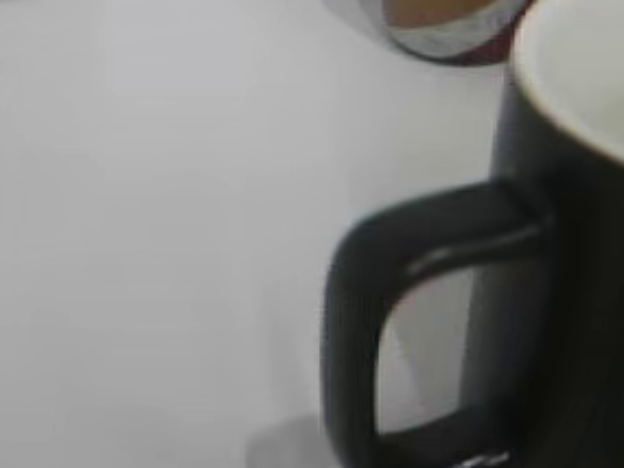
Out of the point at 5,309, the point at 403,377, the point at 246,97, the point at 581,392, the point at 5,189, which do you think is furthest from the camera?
the point at 246,97

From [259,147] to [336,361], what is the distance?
159 mm

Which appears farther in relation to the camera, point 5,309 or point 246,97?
point 246,97

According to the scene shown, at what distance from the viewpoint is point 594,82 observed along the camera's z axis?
0.595 ft

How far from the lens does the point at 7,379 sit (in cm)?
23.2

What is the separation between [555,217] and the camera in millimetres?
147

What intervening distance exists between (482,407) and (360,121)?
0.153m

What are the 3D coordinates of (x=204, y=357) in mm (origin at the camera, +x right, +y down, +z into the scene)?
(-23, 27, 234)

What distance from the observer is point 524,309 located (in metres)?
0.159

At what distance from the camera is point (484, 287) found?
17.5cm

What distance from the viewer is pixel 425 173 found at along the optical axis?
0.291 metres

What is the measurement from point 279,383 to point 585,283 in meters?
0.095

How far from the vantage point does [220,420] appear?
21.8 centimetres

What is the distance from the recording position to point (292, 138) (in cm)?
31.0

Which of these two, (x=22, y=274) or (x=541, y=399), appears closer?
(x=541, y=399)

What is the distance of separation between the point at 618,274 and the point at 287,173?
0.533 ft

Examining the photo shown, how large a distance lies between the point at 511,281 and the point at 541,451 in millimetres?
27

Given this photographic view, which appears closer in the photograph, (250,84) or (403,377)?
(403,377)

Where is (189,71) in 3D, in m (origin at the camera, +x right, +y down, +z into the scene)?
(-0.038, -0.051, 0.347)

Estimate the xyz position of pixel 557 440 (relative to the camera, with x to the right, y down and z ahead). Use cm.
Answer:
(3.7, 3.1, 16.0)

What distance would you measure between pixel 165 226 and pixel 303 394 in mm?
74

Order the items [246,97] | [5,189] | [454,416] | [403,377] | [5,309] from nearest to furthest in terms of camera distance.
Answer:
[454,416]
[403,377]
[5,309]
[5,189]
[246,97]

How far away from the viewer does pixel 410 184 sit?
0.286 m
